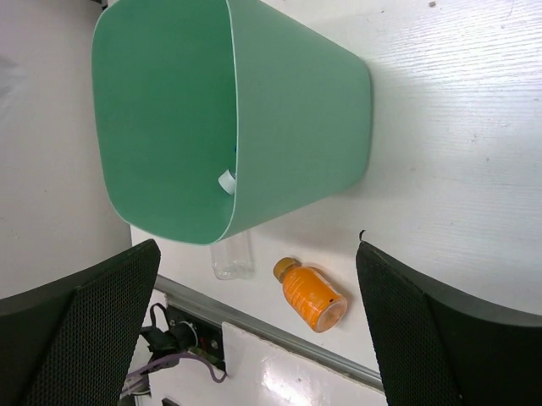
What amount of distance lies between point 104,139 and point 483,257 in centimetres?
43.5

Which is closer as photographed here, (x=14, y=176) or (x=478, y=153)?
(x=478, y=153)

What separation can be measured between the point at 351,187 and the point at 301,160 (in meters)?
0.187

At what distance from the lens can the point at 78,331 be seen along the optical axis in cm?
8.7

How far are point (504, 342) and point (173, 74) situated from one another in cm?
40.6

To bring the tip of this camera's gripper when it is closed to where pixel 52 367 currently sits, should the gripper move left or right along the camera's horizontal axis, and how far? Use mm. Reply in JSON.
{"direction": "left", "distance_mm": 45}

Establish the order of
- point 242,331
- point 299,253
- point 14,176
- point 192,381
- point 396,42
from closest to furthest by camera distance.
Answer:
point 396,42 → point 299,253 → point 242,331 → point 14,176 → point 192,381

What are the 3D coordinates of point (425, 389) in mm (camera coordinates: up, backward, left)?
(-45, -82, -39)

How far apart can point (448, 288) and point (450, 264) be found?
0.350 metres

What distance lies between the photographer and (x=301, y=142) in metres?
0.287

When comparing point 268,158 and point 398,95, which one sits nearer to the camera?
point 268,158

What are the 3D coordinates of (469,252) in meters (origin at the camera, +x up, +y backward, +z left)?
(-0.051, -0.378, -0.228)

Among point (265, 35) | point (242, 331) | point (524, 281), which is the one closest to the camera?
point (265, 35)

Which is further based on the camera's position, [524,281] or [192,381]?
[192,381]

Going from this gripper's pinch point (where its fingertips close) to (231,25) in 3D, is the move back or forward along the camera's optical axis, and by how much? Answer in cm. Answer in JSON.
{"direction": "forward", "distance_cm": 6.1}

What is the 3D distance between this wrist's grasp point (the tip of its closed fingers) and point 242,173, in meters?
0.093

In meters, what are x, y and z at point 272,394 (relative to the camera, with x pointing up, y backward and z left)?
(-0.356, -0.628, -0.002)

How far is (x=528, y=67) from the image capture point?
31.7 cm

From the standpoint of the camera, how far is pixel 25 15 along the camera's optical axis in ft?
2.337

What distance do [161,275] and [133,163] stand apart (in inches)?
20.44

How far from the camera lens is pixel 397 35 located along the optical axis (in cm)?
38.5

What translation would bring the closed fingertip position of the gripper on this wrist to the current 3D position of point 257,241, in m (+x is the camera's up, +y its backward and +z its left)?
(-0.043, -0.442, 0.019)

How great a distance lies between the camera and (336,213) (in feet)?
1.573

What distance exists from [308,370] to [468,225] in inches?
13.90

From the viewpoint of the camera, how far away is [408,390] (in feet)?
0.302

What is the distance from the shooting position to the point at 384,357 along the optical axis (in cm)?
11.2

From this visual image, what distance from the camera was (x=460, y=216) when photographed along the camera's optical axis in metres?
0.378
